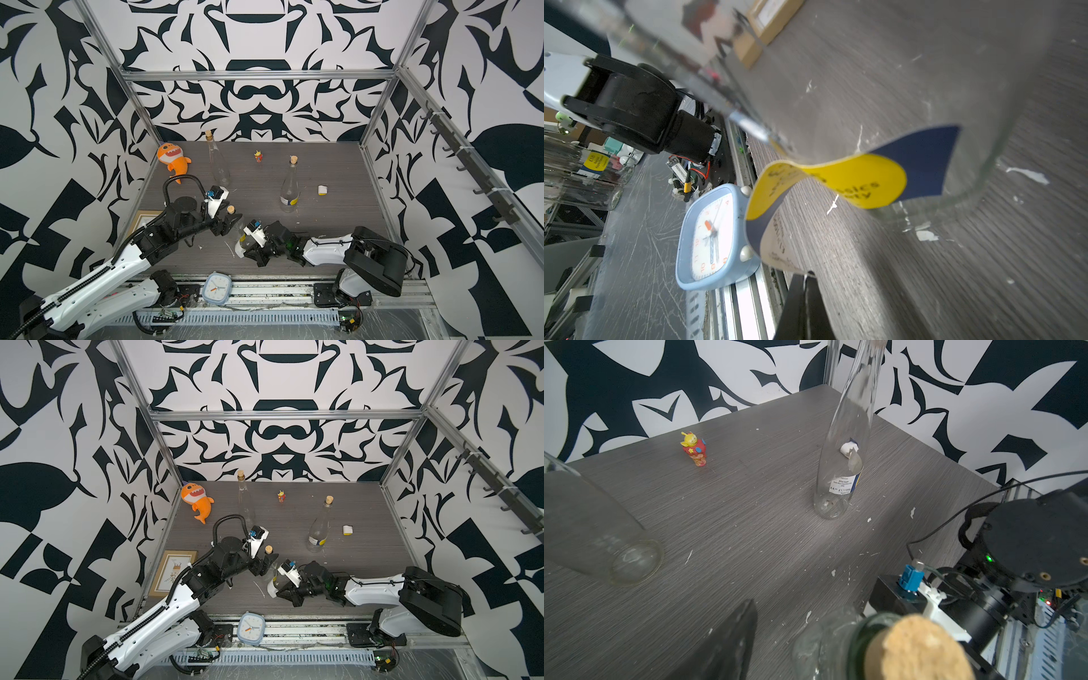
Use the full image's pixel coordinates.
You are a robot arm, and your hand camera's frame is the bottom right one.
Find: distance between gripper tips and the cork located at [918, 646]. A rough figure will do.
Distance is 0.04 metres.
